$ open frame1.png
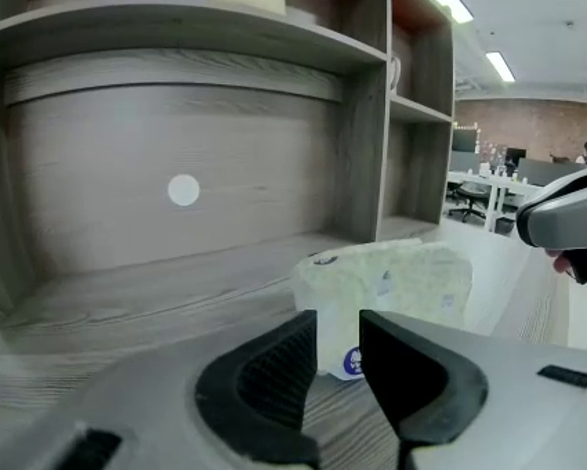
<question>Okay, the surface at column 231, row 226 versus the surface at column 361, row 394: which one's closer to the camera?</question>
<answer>the surface at column 361, row 394</answer>
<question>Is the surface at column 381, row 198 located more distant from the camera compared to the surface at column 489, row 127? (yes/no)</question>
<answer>no</answer>
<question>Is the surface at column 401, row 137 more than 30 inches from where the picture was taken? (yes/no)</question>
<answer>no</answer>
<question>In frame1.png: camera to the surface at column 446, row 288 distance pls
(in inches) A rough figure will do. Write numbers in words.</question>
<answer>five inches</answer>
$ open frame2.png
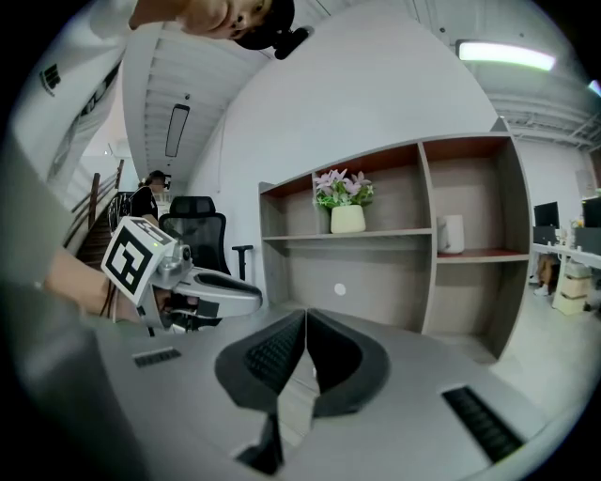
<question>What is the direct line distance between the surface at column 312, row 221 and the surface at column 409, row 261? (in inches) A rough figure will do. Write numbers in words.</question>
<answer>sixteen inches</answer>
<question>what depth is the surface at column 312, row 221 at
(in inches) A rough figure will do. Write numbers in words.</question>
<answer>twenty-four inches</answer>
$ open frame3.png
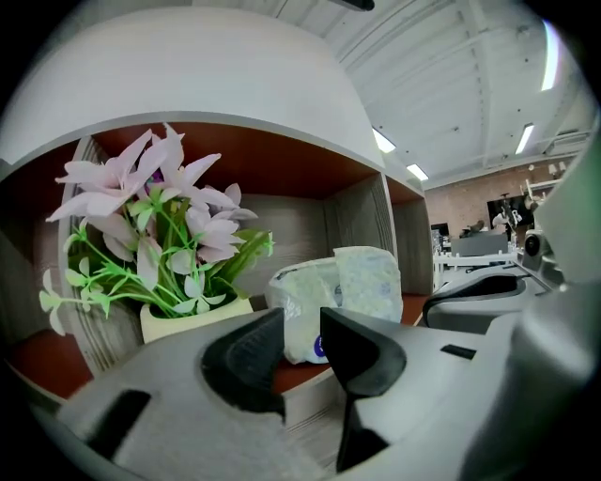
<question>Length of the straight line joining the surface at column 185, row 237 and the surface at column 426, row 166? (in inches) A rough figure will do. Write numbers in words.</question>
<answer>one hundred ninety inches</answer>
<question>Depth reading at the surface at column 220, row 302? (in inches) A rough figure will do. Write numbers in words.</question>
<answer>four inches</answer>
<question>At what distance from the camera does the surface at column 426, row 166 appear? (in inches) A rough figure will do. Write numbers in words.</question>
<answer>one hundred thirteen inches</answer>
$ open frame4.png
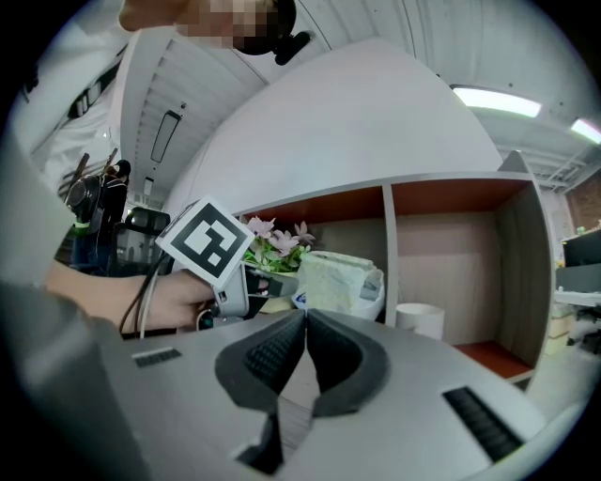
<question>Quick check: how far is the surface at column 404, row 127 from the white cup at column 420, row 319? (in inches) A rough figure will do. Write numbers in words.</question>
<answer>eighteen inches</answer>
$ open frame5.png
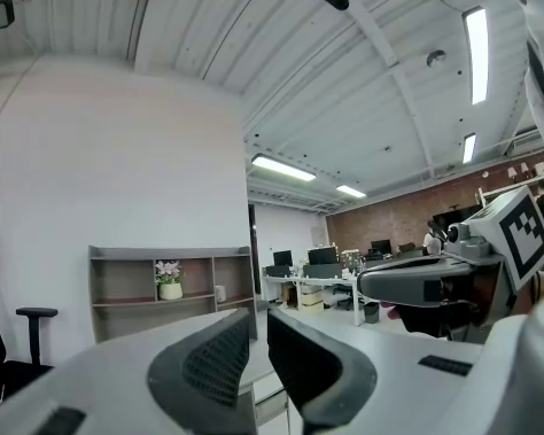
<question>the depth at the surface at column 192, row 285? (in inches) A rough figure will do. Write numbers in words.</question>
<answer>thirty-six inches</answer>
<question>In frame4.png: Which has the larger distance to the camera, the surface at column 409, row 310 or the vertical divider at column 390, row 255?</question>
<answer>the surface at column 409, row 310</answer>
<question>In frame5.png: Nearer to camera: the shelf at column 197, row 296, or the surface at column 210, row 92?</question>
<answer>the shelf at column 197, row 296</answer>
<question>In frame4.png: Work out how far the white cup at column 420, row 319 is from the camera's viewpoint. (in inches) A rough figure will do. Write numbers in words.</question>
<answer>six inches</answer>
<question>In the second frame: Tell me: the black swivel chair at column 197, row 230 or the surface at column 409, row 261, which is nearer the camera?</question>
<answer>the surface at column 409, row 261</answer>
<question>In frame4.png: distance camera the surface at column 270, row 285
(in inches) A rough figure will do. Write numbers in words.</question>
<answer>seven inches</answer>
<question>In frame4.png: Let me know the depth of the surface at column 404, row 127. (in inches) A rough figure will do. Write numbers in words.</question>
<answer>eleven inches</answer>
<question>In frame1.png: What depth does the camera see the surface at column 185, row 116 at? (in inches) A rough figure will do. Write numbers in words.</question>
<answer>eleven inches</answer>
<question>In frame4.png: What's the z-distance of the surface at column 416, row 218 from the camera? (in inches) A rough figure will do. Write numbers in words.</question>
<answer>ten inches</answer>
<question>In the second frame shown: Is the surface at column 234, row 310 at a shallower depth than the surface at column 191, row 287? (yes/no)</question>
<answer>no</answer>
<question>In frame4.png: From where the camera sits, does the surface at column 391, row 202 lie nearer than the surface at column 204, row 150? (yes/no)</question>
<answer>yes</answer>
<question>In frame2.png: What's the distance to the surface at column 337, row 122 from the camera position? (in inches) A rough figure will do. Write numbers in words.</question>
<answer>twenty inches</answer>
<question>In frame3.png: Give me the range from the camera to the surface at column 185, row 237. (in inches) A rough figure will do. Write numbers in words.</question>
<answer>three inches</answer>
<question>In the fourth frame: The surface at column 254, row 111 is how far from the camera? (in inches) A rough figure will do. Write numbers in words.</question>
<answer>thirty-four inches</answer>
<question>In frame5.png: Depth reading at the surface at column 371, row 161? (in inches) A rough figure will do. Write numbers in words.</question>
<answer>one hundred twenty-nine inches</answer>
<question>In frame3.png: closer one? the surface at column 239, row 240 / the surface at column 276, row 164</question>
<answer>the surface at column 239, row 240</answer>
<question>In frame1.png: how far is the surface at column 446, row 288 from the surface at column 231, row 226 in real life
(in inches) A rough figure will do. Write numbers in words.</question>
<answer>fourteen inches</answer>
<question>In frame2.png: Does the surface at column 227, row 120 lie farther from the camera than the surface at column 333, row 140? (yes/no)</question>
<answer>yes</answer>
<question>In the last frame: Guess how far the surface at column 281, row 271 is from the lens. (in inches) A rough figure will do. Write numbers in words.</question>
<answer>one hundred forty-three inches</answer>
